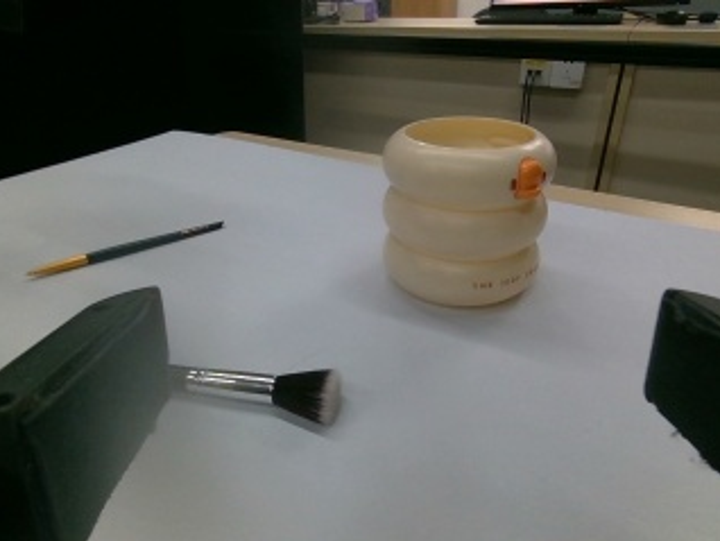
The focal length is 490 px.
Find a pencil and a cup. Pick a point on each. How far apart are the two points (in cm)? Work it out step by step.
Pencil: at (125, 247), depth ≈ 37.9 cm
Cup: at (463, 213), depth ≈ 27.4 cm
Difference across the image ≈ 23.9 cm
Depth difference = 37.9 - 27.4 = 10.5 cm
Straight-line distance = √(difference across the image² + depth difference²) = √(23.9² + 10.5²) = 26.1 cm
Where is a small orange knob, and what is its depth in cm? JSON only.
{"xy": [528, 177], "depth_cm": 26.0}
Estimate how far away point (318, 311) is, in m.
0.307
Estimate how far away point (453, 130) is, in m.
0.329
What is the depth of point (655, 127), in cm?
134.6
